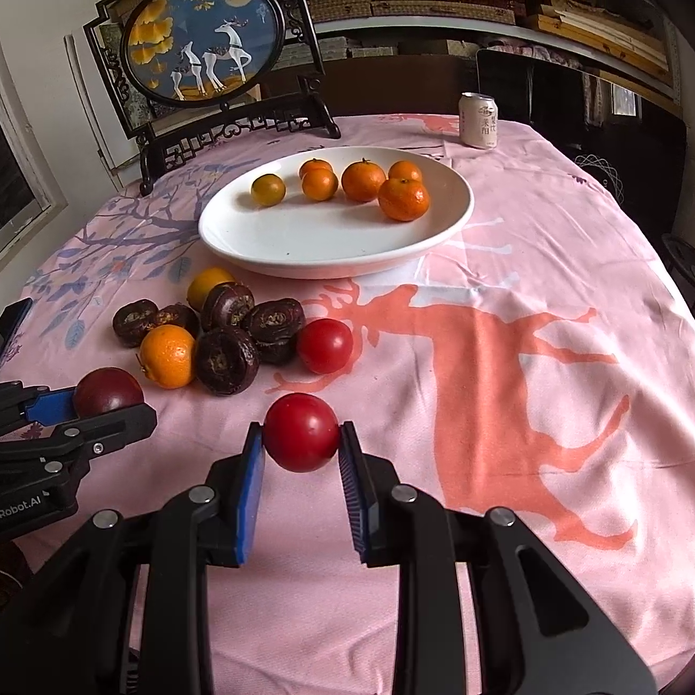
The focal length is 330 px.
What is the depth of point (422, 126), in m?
0.494
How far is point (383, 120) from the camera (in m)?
0.553
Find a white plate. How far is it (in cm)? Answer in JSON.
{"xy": [301, 237], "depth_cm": 27.9}
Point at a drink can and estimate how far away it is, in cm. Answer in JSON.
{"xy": [479, 112], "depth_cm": 34.7}
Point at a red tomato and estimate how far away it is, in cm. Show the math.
Position in the image: (301, 428)
Edge pixels: (300, 393), (300, 472)
Size in the image = 472 - 393 = 79 px
Real size ≈ 2.8 cm
Depth = focal length * real size / size in the image = 330 * 2.8 / 79 = 11.7 cm
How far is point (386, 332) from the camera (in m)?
0.203
